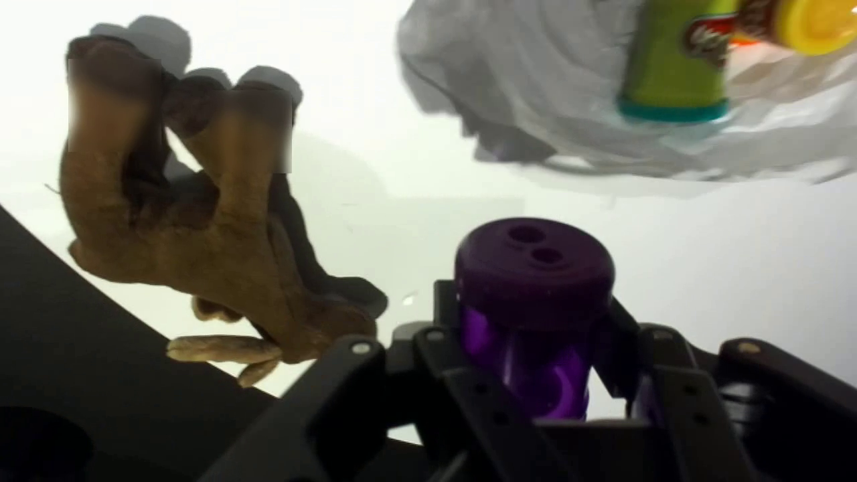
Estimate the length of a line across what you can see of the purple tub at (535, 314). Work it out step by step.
Actual span ~ 4.2 cm
Edges: (459, 305), (604, 329)
Span in pixels = sqrt((604 - 459)**2 + (329 - 305)**2) = 147 px
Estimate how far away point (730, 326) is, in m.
0.403
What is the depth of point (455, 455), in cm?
9.4
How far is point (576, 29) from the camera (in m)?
0.243
